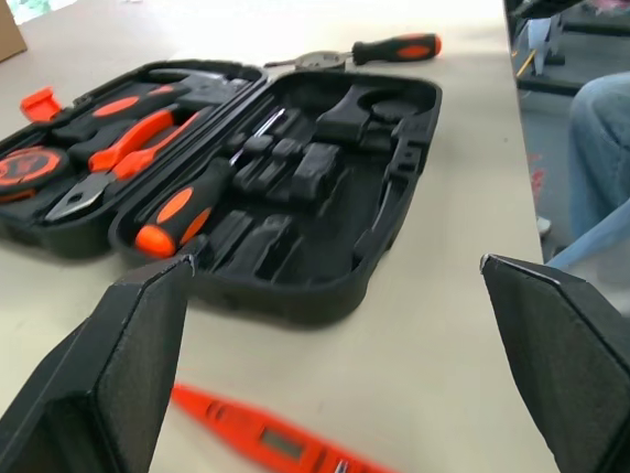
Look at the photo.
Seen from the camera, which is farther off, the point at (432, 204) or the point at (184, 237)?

point at (432, 204)

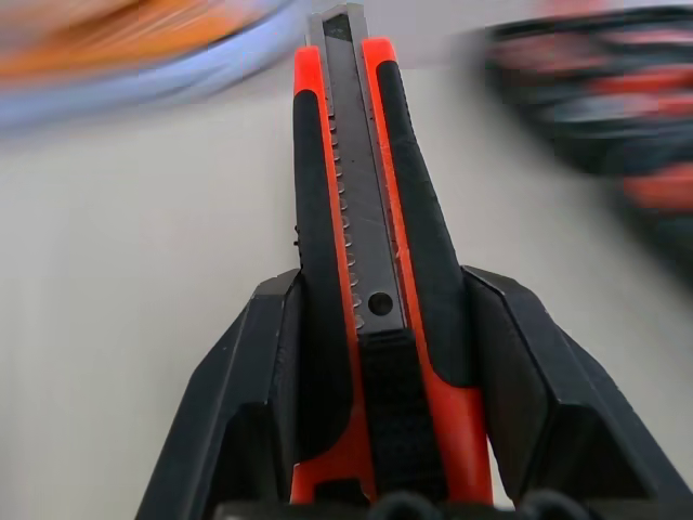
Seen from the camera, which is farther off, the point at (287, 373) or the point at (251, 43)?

point at (251, 43)

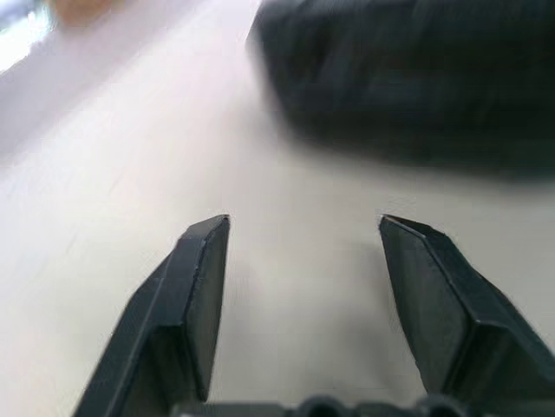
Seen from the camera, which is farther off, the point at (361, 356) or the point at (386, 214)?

point at (386, 214)

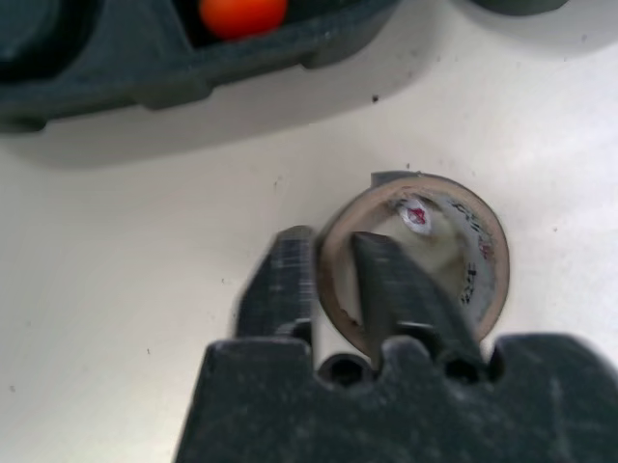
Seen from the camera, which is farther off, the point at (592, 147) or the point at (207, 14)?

point at (592, 147)

